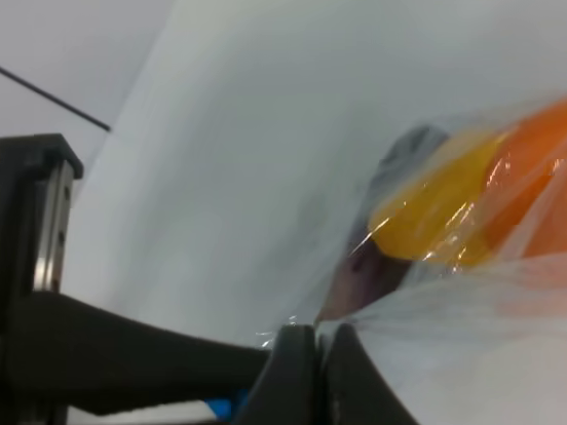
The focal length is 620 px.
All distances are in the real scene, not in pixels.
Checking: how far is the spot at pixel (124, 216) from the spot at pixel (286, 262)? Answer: 25.3 centimeters.
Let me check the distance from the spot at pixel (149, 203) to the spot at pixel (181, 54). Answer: 17.8 centimeters.
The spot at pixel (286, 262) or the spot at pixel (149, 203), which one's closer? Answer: The spot at pixel (286, 262).
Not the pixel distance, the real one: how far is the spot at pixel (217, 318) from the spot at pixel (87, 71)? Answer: 40.8 centimeters.
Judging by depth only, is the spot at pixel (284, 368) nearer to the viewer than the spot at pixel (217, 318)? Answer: Yes.
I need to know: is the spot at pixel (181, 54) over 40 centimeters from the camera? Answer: Yes.
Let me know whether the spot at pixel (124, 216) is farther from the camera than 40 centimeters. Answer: Yes.
